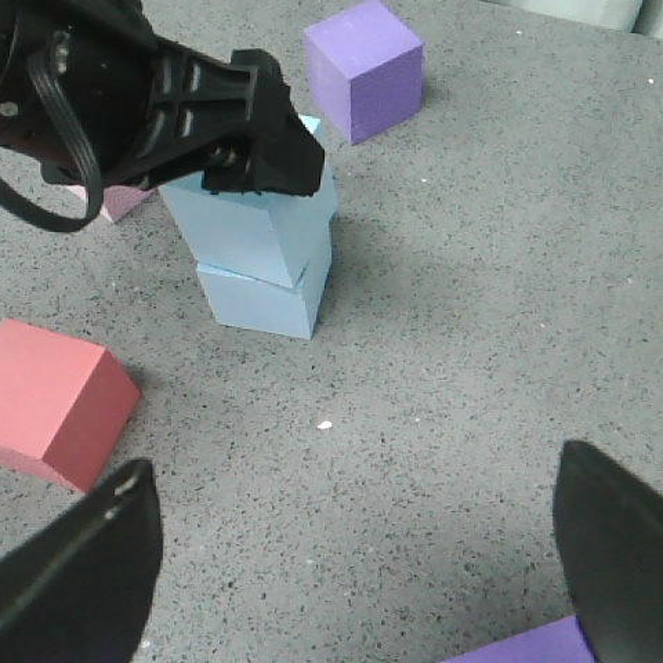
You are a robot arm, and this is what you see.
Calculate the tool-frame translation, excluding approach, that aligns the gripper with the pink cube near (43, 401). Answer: Move 0.152 m to the left and 0.083 m down.
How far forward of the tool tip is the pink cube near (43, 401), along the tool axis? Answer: It's 0.195 m.
